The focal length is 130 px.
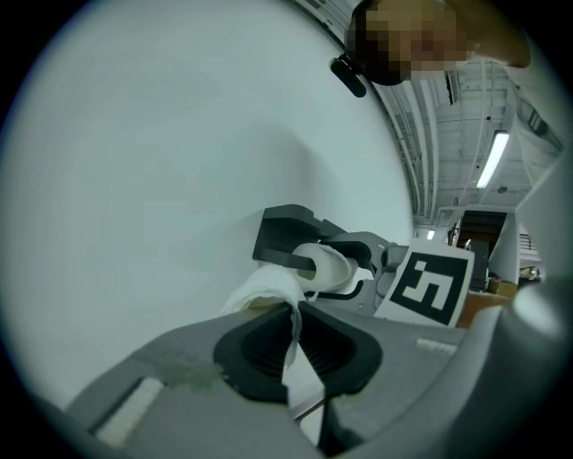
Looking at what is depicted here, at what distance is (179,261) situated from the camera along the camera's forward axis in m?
0.16

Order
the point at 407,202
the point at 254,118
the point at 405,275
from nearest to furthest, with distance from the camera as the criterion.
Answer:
the point at 405,275 < the point at 254,118 < the point at 407,202

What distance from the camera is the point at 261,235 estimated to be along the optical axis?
0.24 meters

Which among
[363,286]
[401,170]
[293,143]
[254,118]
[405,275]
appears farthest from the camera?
[401,170]

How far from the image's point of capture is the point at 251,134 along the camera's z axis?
0.712 feet

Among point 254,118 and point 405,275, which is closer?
point 405,275

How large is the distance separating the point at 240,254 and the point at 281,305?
0.15 m

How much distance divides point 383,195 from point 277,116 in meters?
0.79

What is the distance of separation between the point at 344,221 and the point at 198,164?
411 millimetres

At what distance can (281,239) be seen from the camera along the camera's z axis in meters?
0.26

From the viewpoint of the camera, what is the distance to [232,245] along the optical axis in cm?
21.3

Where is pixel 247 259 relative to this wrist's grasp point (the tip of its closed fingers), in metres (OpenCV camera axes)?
(-0.079, -0.001, 0.120)

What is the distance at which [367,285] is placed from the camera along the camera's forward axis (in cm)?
13.6

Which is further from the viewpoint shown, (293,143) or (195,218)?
(293,143)

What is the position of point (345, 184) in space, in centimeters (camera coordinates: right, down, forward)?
(19.0, -15.2, 41.9)

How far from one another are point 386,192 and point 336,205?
0.67m

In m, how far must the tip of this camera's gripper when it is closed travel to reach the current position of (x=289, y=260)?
0.08

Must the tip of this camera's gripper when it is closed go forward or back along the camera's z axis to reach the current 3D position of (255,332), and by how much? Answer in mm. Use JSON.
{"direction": "back", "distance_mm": 50}

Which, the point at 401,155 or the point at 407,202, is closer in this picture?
the point at 401,155

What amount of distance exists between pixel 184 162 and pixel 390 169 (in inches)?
51.58

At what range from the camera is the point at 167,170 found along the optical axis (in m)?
0.15

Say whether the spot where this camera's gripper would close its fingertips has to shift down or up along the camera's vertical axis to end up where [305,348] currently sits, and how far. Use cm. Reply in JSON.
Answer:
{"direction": "down", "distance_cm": 4.5}

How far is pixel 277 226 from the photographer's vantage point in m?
0.25

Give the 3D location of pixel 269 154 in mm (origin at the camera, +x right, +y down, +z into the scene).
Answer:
(-35, -147, 245)

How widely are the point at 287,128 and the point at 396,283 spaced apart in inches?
13.31

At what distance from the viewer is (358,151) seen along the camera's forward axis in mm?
494

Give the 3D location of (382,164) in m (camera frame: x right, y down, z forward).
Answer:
(0.627, -0.433, 0.742)
